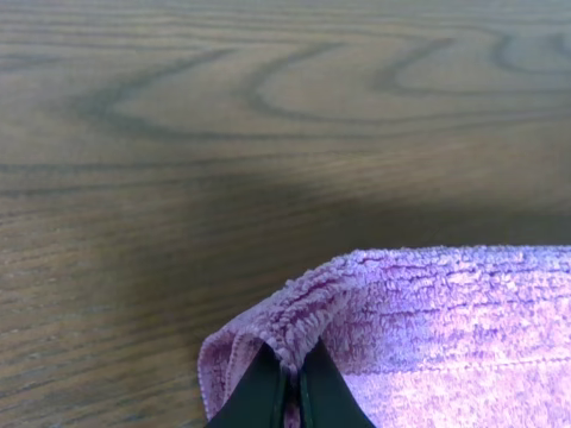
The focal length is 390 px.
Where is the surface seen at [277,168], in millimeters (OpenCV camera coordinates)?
(-4, -27, 231)

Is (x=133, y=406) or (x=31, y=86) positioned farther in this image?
(x=31, y=86)

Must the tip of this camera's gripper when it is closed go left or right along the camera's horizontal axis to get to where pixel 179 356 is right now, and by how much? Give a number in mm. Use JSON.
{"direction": "left", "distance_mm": 48}

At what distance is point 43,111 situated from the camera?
209 millimetres

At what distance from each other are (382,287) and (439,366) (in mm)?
51

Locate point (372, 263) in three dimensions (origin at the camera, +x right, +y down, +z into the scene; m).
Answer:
(0.030, 0.017, 0.131)

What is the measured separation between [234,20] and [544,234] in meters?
0.264

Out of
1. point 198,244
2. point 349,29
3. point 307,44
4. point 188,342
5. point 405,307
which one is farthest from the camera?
point 349,29

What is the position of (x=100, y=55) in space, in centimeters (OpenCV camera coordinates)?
(-11.2, -9.6, 23.4)

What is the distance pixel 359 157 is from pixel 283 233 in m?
0.078

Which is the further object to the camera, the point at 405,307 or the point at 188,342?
the point at 188,342

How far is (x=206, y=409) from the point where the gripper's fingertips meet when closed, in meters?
0.091

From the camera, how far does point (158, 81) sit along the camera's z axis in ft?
0.777

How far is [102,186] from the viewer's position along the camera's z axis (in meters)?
0.199

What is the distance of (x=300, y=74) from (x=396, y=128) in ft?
0.255

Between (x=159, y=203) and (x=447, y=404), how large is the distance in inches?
6.55

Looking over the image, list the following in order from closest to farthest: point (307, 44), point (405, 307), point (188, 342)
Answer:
point (405, 307), point (188, 342), point (307, 44)

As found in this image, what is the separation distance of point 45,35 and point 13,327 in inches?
6.76

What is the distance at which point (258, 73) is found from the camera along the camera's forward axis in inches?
10.24

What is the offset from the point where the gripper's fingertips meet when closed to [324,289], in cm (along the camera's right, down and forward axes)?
(1.0, -1.3, 1.2)

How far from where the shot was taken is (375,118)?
0.885 ft

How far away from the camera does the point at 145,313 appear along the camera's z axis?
17.9 centimetres

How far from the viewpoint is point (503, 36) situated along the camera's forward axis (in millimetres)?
358

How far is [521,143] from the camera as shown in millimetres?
298

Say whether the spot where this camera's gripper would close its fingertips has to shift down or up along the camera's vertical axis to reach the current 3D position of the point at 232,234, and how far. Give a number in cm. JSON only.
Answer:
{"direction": "up", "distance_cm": 2.3}

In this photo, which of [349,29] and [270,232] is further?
[349,29]

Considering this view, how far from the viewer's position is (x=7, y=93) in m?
0.209
